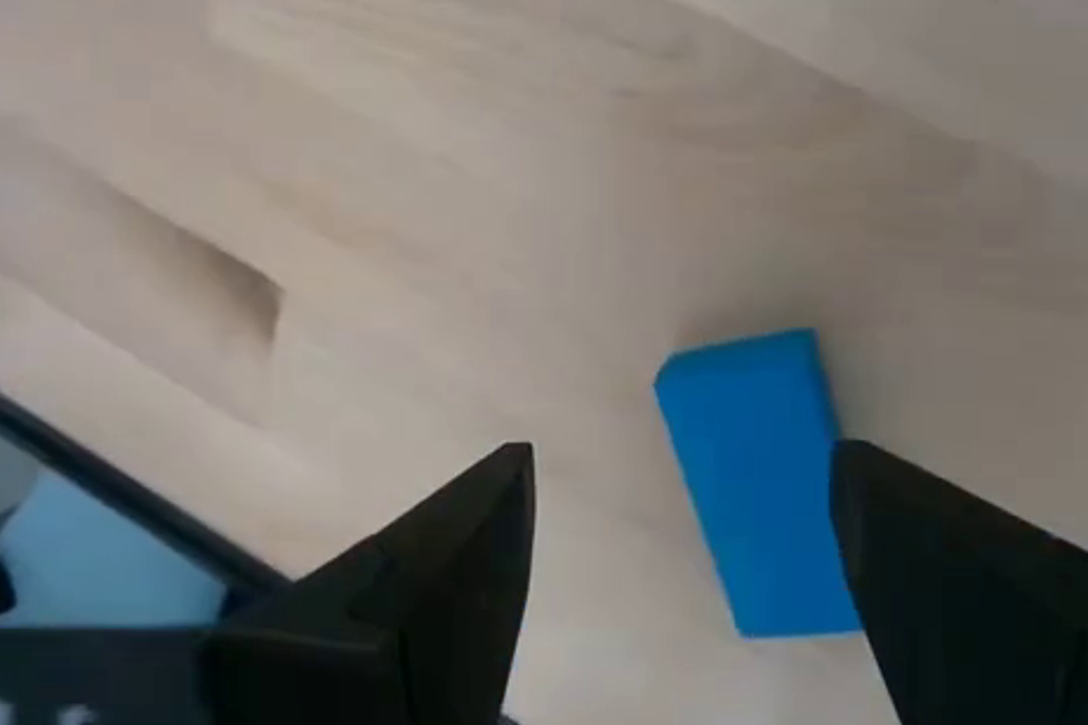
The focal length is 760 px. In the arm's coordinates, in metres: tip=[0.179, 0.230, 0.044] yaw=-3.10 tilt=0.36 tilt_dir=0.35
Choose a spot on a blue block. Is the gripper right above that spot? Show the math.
Blue block: at (759, 479)
Spot straight below the gripper: (722, 370)
Gap right in the picture ≈ 0.009 m
Gap up in the picture ≈ -0.019 m
Picture right, in the arm's axes = (cos(yaw), sin(yaw)) = (cos(-3.10), sin(-3.10)) = (-0.999, -0.042)
Picture up, in the arm's axes = (-sin(yaw), cos(yaw)) = (0.042, -0.999)
Move = gap right * picture right + gap up * picture up = 0.009 * (-0.999, -0.042) + (-0.019) * (0.042, -0.999) = (-0.010, 0.019) m
Target = tip + move = (0.179, 0.230) + (-0.010, 0.019) = (0.169, 0.249) m
Length of the move = sqrt((-0.010)^2 + 0.019^2) = 0.021 m
Lined up (within 0.02 m)? 0.021 >= 0.02, so no
